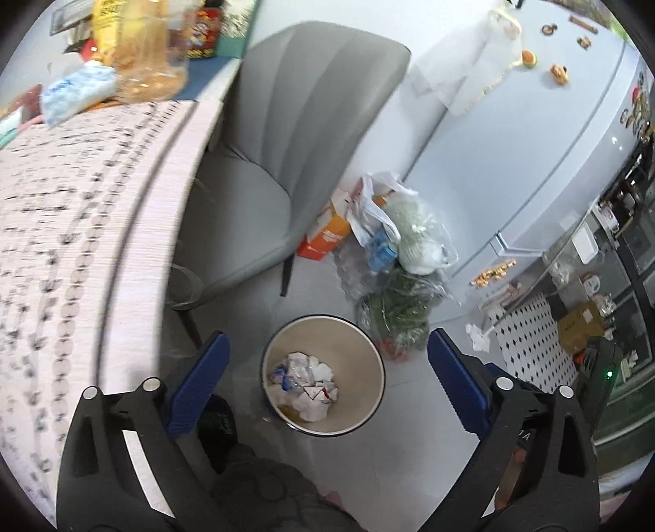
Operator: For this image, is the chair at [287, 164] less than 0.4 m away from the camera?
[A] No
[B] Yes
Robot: A
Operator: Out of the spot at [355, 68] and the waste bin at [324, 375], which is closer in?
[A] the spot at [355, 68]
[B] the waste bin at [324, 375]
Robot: A
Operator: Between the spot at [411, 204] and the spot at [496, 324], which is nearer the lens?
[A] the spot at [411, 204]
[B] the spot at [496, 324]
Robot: A
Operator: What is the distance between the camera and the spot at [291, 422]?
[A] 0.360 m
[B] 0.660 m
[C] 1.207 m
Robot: A
